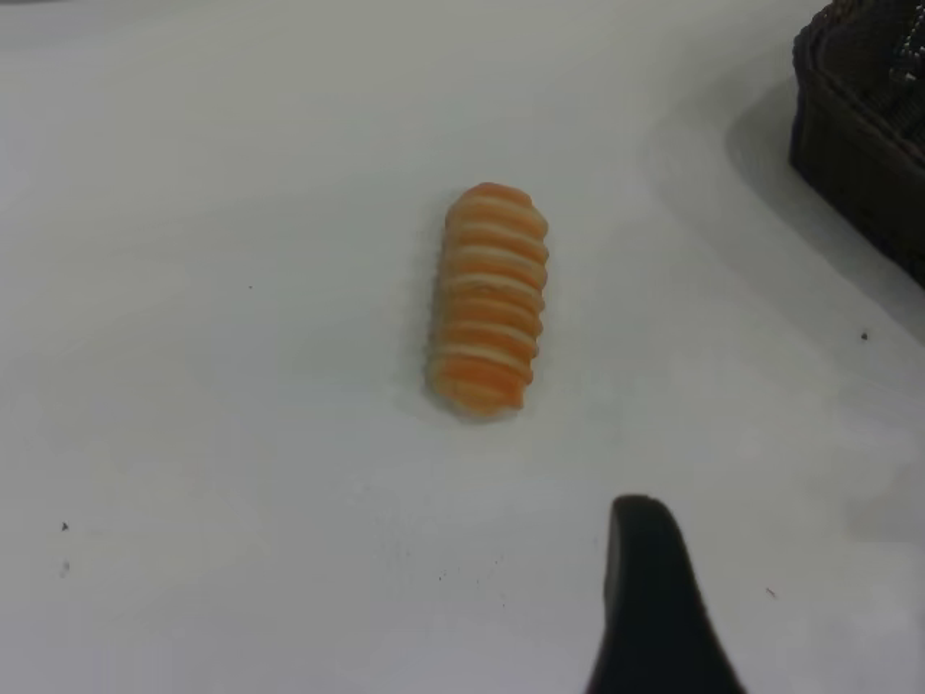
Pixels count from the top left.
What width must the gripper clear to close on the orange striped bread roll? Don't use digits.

six centimetres

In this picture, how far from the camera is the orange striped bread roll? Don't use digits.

fifty centimetres

